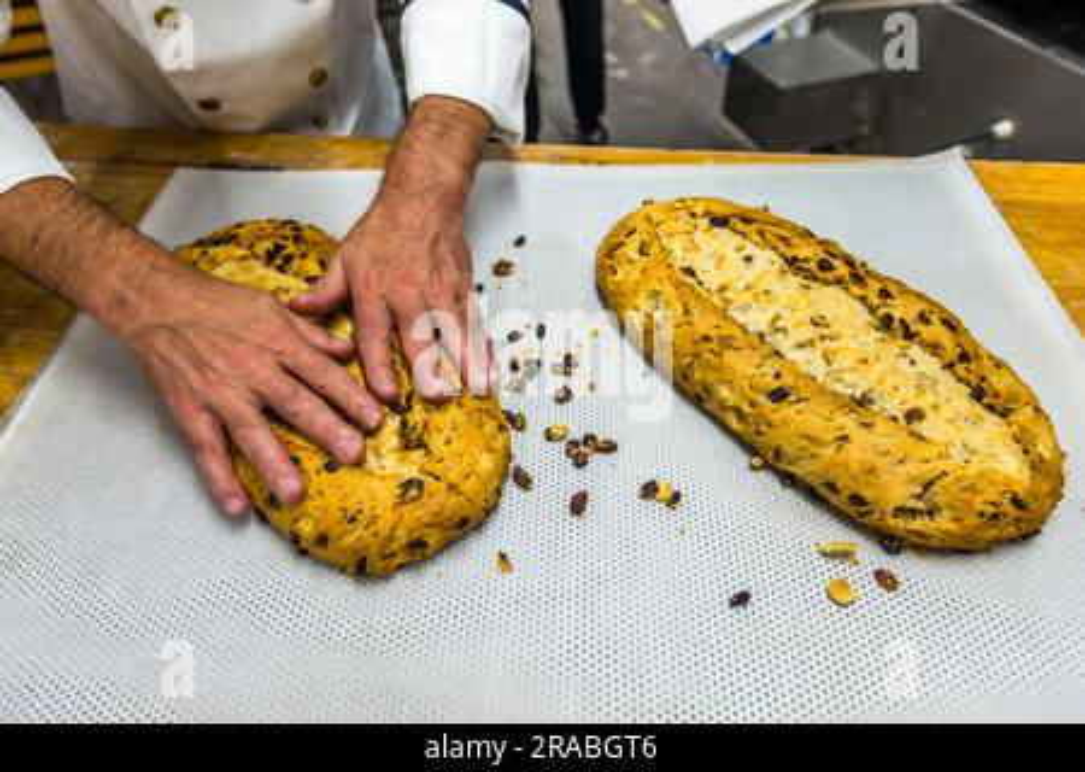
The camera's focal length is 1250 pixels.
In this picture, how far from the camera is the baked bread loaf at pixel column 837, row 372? 82.2 centimeters.
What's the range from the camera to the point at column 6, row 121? 86.4 centimeters.
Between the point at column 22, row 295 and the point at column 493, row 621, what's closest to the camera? The point at column 493, row 621.
